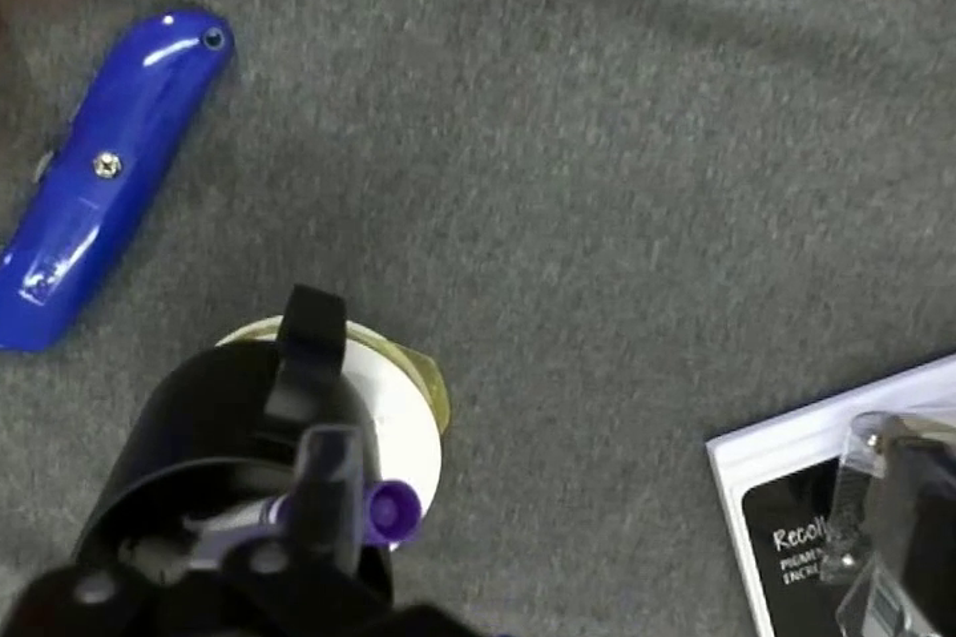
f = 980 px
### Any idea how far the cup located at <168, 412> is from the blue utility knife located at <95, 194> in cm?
9.5cm

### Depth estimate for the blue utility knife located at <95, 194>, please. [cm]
32.1cm

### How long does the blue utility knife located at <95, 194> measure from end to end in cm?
13.4cm

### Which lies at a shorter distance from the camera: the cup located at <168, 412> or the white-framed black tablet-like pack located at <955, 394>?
The cup

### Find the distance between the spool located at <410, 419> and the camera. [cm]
35.0cm

